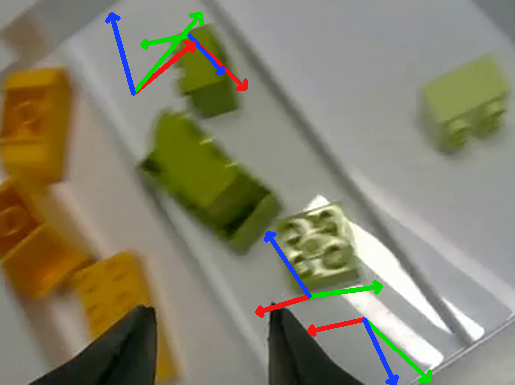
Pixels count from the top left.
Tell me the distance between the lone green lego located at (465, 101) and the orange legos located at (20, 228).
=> 20.6 cm
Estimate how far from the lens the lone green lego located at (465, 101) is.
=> 26.9 cm
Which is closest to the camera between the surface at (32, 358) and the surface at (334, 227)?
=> The surface at (334, 227)
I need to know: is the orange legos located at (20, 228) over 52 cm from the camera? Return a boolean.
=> False
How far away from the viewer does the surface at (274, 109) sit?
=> 32.4 cm
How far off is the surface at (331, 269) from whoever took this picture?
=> 27.3 cm
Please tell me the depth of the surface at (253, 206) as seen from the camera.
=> 28.7 cm
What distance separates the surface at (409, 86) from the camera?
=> 31.0 cm
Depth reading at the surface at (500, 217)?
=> 28.1 cm
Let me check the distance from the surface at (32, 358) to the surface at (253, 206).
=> 14.2 cm
